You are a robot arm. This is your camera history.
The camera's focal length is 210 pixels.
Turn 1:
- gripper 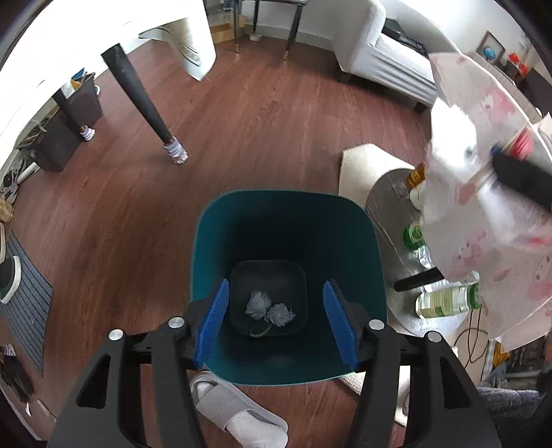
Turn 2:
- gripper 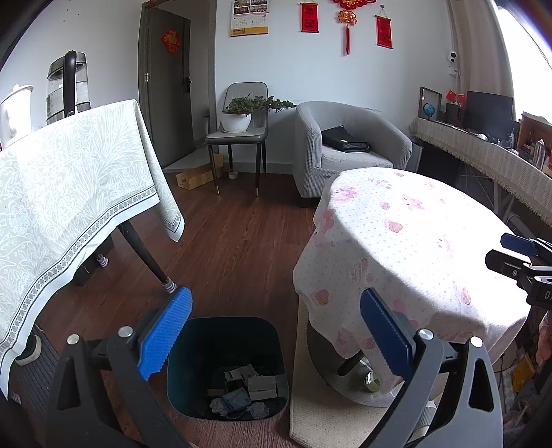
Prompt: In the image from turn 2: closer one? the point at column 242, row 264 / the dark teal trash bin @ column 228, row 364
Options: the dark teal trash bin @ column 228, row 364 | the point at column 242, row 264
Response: the dark teal trash bin @ column 228, row 364

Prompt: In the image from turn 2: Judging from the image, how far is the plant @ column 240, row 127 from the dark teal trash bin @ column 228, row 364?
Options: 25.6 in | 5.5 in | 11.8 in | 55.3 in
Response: 55.3 in

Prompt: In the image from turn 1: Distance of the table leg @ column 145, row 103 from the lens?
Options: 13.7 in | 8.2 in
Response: 13.7 in

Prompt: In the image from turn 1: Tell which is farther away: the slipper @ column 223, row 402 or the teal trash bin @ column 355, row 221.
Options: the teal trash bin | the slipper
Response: the slipper

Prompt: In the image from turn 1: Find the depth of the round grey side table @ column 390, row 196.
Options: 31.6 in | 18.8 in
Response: 18.8 in

